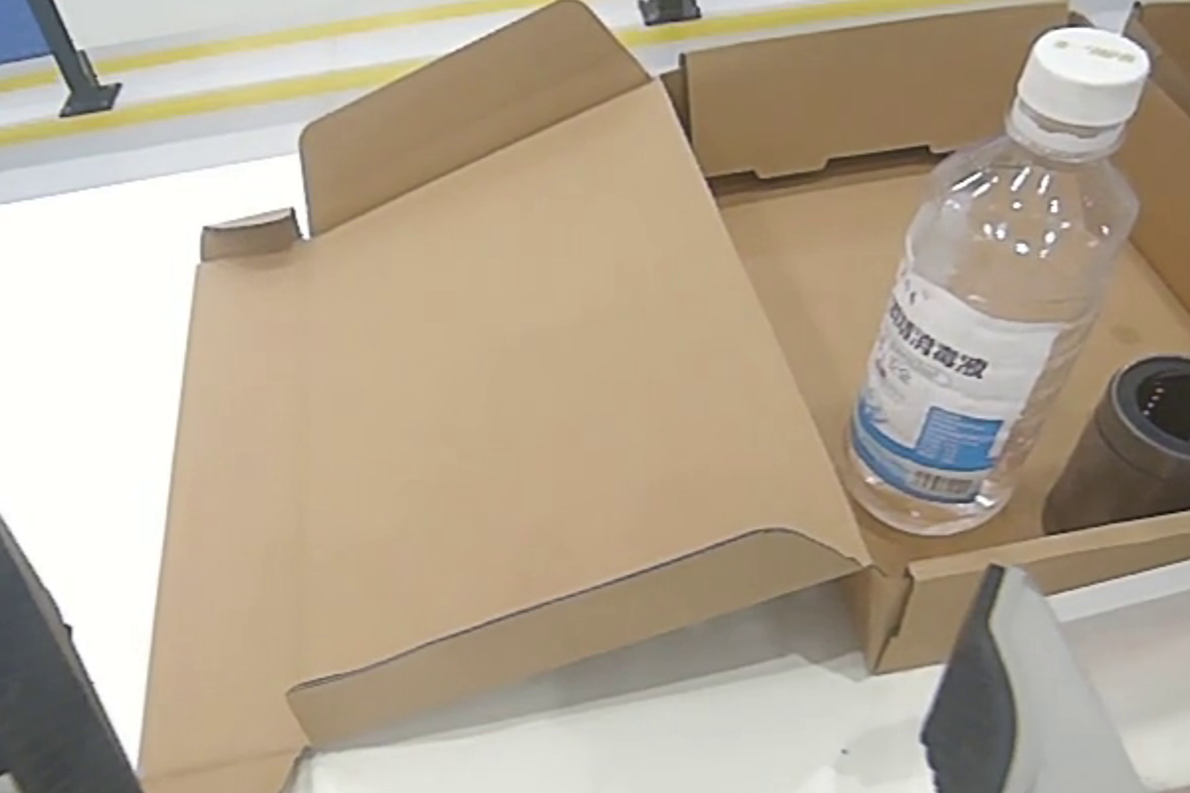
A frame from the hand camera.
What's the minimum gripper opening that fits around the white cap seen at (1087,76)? 3.1 centimeters.
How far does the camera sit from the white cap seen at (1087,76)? 24.1 centimeters.
